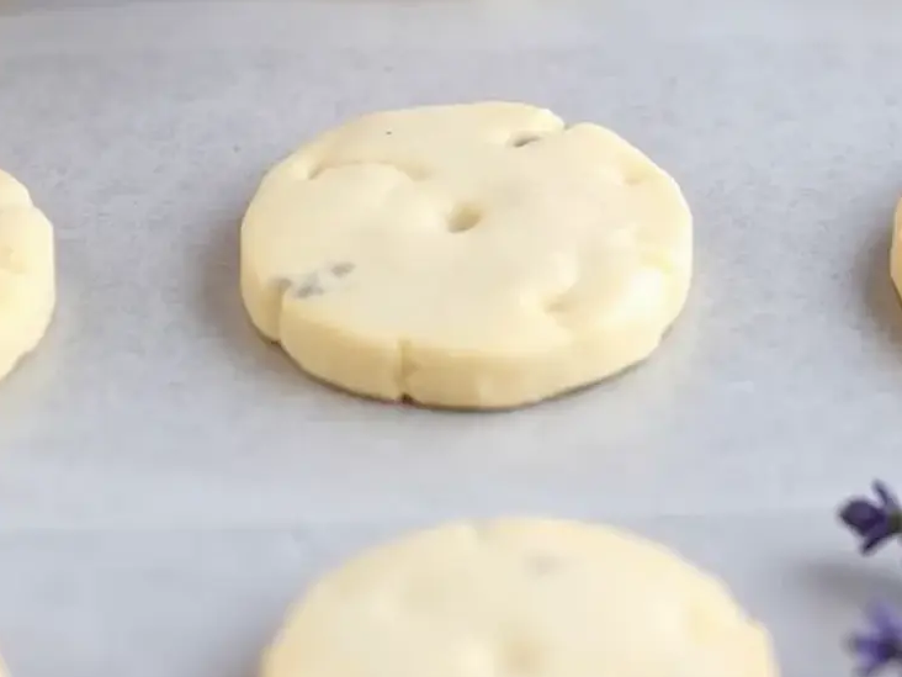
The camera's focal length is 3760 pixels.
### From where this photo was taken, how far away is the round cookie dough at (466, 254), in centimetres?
about 50.1 centimetres

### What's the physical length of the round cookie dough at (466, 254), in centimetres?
about 6.0 centimetres

